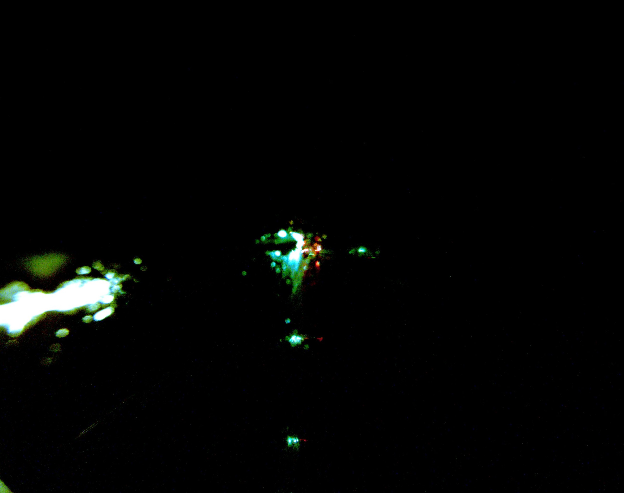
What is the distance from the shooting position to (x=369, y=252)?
25.8m

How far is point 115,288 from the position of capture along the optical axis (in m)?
3.38

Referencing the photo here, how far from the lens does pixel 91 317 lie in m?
2.98

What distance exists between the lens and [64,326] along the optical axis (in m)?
2.97

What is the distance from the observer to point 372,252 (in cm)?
2593

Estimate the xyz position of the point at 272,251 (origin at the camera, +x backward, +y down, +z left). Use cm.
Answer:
(-5254, 153, 990)

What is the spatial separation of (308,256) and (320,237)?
29.1 meters

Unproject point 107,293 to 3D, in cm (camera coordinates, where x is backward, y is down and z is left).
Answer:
(-332, 67, 297)

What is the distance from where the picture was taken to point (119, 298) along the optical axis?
3.24 m

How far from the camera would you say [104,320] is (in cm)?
302

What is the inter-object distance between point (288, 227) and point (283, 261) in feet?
25.1

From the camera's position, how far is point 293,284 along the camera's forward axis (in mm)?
9673

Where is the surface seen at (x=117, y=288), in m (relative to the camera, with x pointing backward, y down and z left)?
(-3.38, 0.62, 2.87)

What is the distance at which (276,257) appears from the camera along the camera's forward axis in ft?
173
